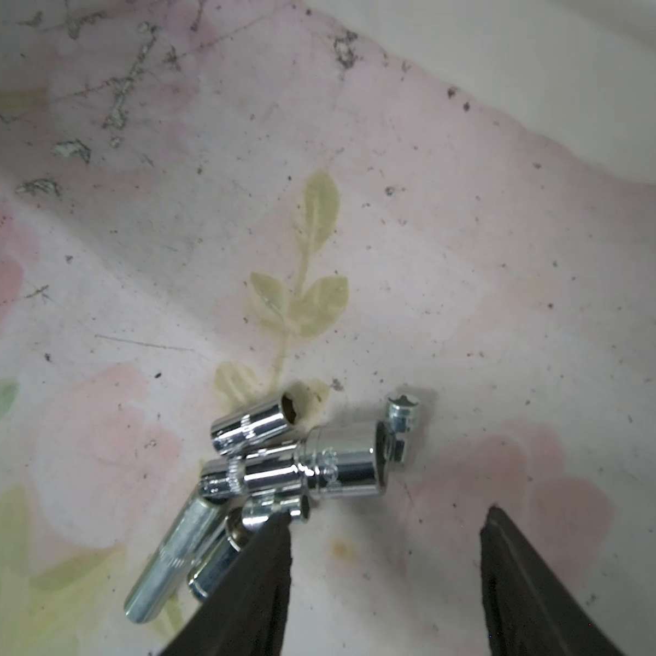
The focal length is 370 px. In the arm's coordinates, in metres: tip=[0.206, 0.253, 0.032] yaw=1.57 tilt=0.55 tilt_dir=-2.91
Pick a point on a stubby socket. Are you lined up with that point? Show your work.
Stubby socket: pixel (257, 425)
Spot straight below the gripper: (393, 498)
Offset right in the image: about -0.042 m
Offset up in the image: about 0.022 m
Image right, in the arm's axes = (cos(yaw), sin(yaw)) = (cos(1.57), sin(1.57)) = (0.001, 1.000)
Image up, in the arm's axes = (-sin(yaw), cos(yaw)) = (-1.000, 0.001)
Move = offset right * image right + offset up * image up = -0.042 * (0.001, 1.000) + 0.022 * (-1.000, 0.001) = (-0.022, -0.042) m
Goal = tip + move = (0.206, 0.253) + (-0.022, -0.042) = (0.184, 0.211) m
Distance to move = sqrt((-0.022)^2 + (-0.042)^2) = 0.047 m
Lined up (within 0.02 m)? 0.047 >= 0.02, so no
